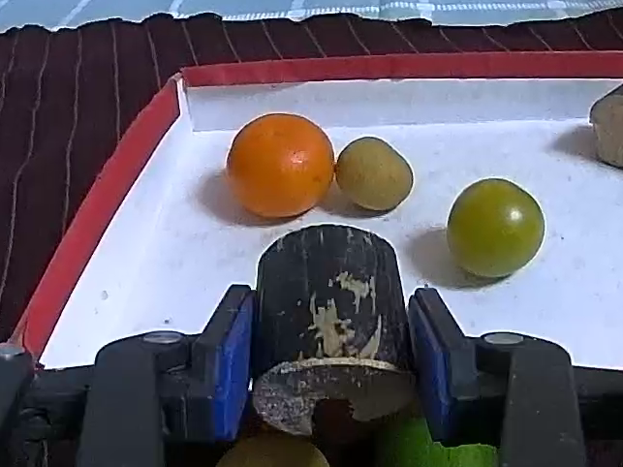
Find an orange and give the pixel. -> (x=279, y=164)
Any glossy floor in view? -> No
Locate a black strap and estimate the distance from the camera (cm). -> I don't see a black strap.
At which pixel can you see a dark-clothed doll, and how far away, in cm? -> I can't answer that: there isn't a dark-clothed doll in the photo.
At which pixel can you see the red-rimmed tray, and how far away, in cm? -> (x=108, y=183), 27 centimeters
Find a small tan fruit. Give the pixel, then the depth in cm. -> (x=374, y=175), 28 centimeters
